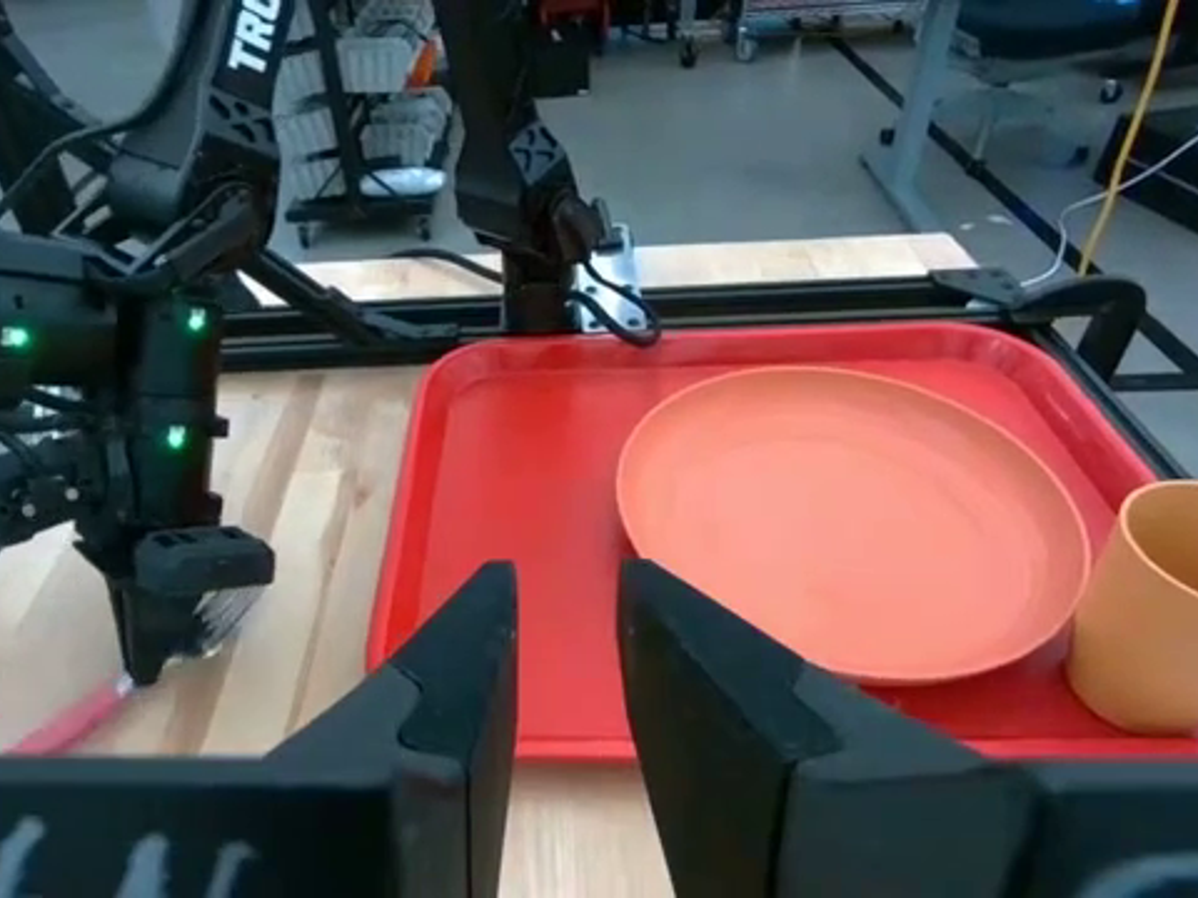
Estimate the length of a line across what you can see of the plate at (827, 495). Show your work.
Actual span ~ 24.0 cm
Edges: (668, 402), (1055, 634)
Span in the image = sqrt((1055 - 668)**2 + (634 - 402)**2) = 451 px
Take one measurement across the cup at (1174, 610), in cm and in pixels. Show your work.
Actual span ~ 11.0 cm
Edges: (1174, 482), (1174, 734)
Span in the image = 734 - 482 = 252 px
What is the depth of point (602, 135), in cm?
333.1
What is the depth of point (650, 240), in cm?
260.2
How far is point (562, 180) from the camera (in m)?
0.568
